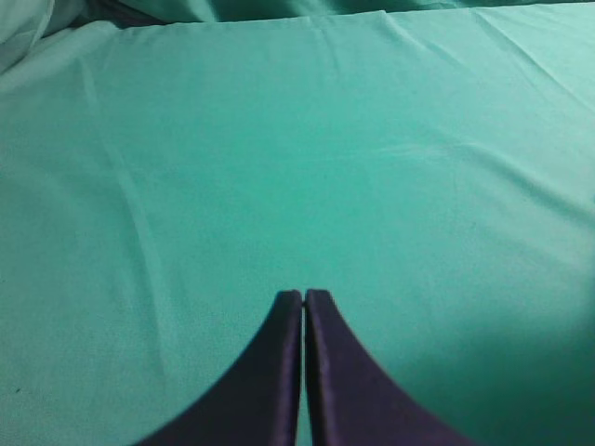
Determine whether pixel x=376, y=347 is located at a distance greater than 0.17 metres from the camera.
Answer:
yes
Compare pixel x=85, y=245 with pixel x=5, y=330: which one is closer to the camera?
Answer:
It looks like pixel x=5, y=330 is nearer.
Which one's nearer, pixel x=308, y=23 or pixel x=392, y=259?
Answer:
It's pixel x=392, y=259.
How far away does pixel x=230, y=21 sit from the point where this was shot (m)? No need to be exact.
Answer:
Maybe 0.60 metres.
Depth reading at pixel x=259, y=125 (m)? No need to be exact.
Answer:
Close to 0.42 metres.
